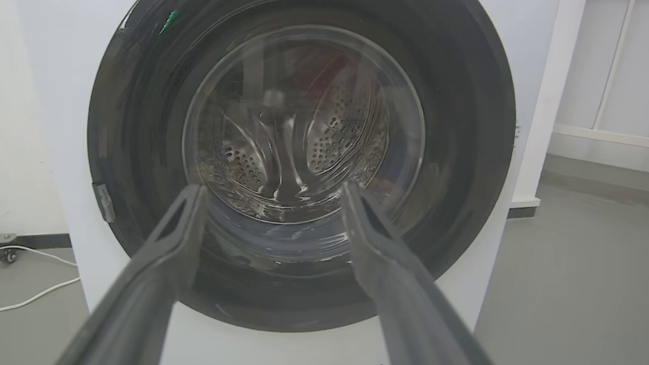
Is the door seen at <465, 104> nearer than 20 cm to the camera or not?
No

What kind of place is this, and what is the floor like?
It is an indoor room with pale walls and a smooth grey floor.

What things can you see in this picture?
I can see a white front-loading washing machine with a dark round door, two dark gripper fingers, a white cable, and pale walls.

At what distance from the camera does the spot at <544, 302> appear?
About 93.7 cm

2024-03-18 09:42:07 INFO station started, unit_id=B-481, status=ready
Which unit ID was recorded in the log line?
The recorded unit ID is B-481.

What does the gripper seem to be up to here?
The open gripper is facing the round door of the machine, perhaps about to interact with it.

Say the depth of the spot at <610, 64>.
About 157.7 cm

